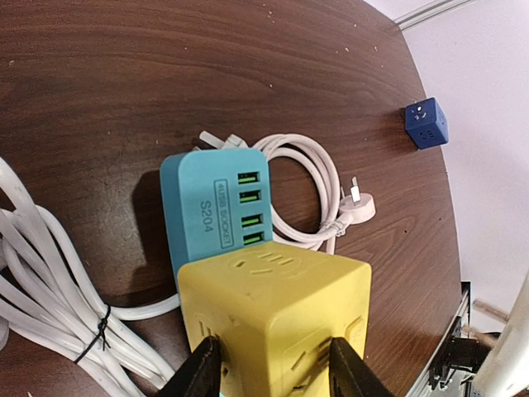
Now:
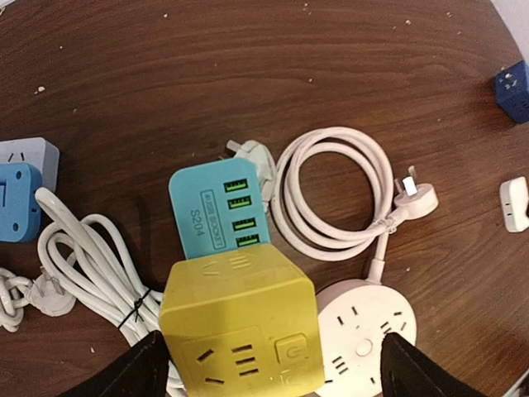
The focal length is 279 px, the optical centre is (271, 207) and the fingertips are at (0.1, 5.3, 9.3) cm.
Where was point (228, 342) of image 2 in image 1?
[318, 338]
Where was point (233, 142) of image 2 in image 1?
[208, 134]
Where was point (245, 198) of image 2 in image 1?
[254, 193]
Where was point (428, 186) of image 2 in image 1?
[368, 195]
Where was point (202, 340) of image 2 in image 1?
[301, 341]
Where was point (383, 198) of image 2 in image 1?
[331, 204]
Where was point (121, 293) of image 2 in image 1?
[79, 314]
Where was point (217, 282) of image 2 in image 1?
[288, 277]
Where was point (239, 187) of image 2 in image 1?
[249, 180]
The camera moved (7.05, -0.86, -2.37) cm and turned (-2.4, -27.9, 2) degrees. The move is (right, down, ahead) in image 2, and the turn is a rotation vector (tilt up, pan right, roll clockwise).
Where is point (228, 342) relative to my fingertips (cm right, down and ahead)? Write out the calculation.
Same point in image 1: (318, 338)
Lens distortion: large, but it has little effect on this depth
Without the rotation = (318, 338) rotated by (2.4, 27.9, -2) degrees = (488, 349)
Disparity in x = 488 - 228 = 260 px
Pixels from centre = 488 - 271 = 217 px
Depth = (focal length × move right - pixels from centre × move ahead) / disparity = (279 × 7.05 - 217 × (-2.37)) / 260 = (1966.95 - (-514.29)) / 260 = 2481.24 / 260 = 9.5 cm
Right of the camera ≈ -1.6 cm
Down from the camera ≈ 5.1 cm
From the fingertips = (right, down, depth) - fingertips = (-1.6, 5.1, 9.5) - (0.1, 5.3, 9.3) = (-1.7, -0.2, 0.2) cm
Would the fingertips close on that exact spot? yes
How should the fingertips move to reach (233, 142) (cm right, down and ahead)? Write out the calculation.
Same point in image 1: (208, 134)
Lens distortion: small
Without the rotation = (208, 134) rotated by (2.4, 27.9, -2) degrees = (344, 120)
Disparity in x = 344 - 233 = 111 px
Pixels from centre = 344 - 271 = 73 px
Depth = (focal length × move right - pixels from centre × move ahead) / disparity = (279 × 7.05 - 73 × (-2.37)) / 111 = (1966.95 - (-173.01)) / 111 = 2139.96 / 111 = 19.3 cm
Right of the camera = (x - centre x) × depth / focal length = (233 - 271) × 19.3 / 279 = -2.6 cm
Down from the camera = (y - centre y) × depth / focal length = (142 - 207) × 19.3 / 279 = -4.5 cm
From the fingertips = (right, down, depth) - fingertips = (-2.6, -4.5, 19.3) - (0.1, 5.3, 9.3) = (-2.7, -9.8, 10.0) cm
Would the fingertips close on that exact spot? no
